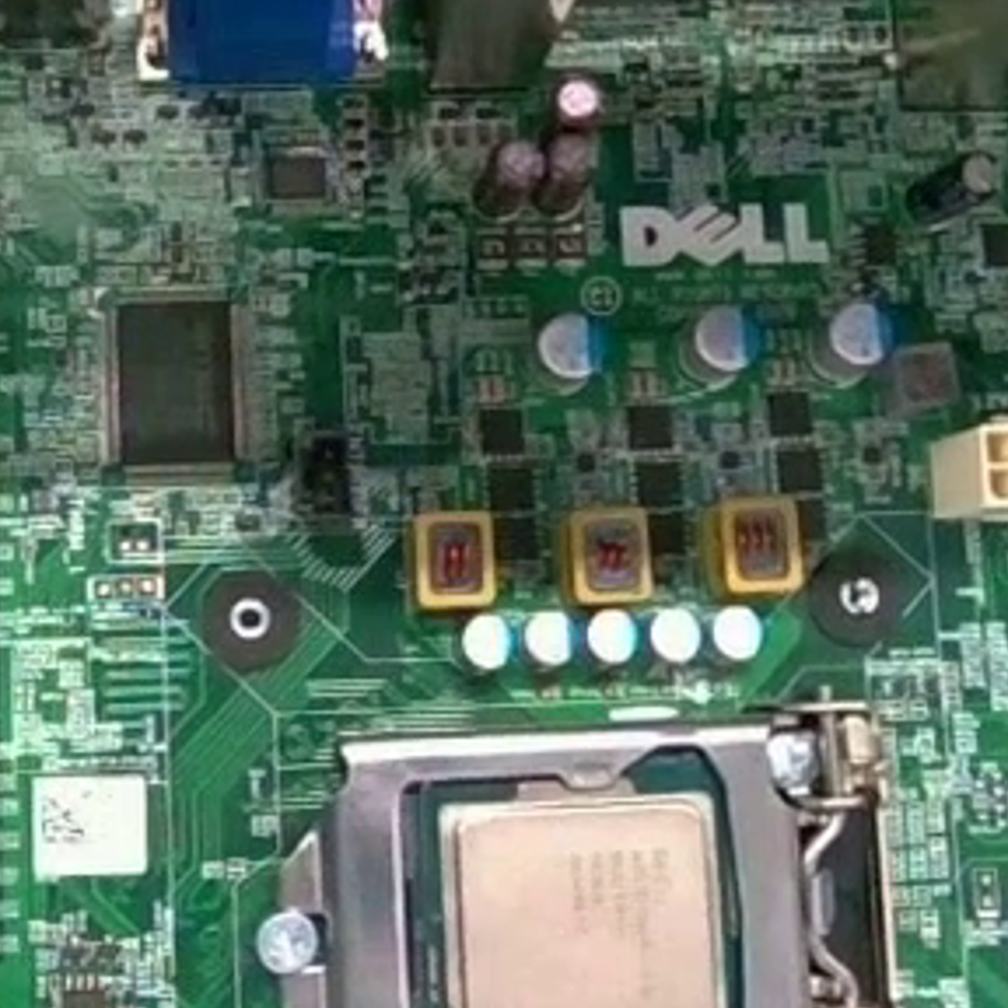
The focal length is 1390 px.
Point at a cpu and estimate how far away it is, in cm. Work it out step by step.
Position in the image: (582, 939)
Edge pixels: (448, 943), (720, 922)
Span in pixels = sqrt((720 - 448)^2 + (943 - 922)^2) = 273 px
Physical span ≈ 3.2 cm
Depth = focal length * physical span / span in pixels = 1390 * 3.2 / 273 = 16.3 cm
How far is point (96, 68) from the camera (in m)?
0.17
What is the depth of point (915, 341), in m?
0.18
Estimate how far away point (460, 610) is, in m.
0.16
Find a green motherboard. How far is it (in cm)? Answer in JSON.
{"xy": [344, 201], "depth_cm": 17.4}
